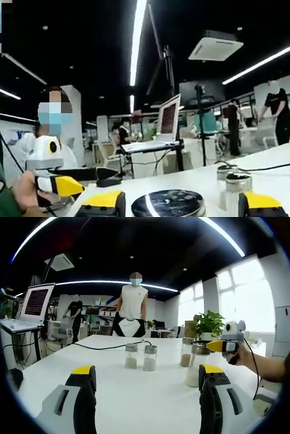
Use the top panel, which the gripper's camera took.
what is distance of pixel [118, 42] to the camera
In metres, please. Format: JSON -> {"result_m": 3.093}
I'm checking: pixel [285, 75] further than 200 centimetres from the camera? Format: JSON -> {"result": true}
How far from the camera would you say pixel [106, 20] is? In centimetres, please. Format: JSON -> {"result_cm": 238.6}
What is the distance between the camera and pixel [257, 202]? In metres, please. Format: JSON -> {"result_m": 0.068}
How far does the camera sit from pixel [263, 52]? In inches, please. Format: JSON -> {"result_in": 124.5}
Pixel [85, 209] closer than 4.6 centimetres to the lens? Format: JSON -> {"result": false}
